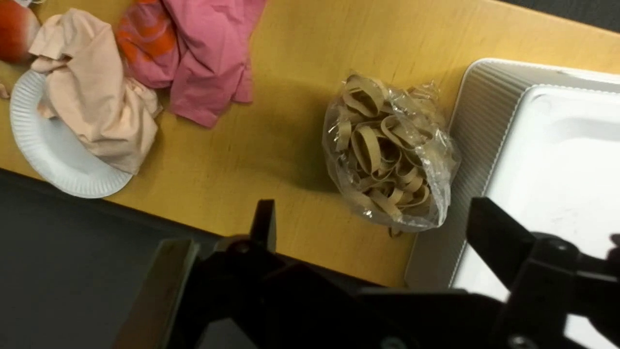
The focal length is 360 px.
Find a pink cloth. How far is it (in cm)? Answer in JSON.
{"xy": [196, 63], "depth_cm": 47.1}
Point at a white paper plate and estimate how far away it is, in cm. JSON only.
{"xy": [71, 168], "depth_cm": 61.1}
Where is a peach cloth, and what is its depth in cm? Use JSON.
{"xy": [104, 104], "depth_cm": 48.3}
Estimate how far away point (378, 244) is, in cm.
59.1
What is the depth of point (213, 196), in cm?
60.1
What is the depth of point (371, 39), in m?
0.479
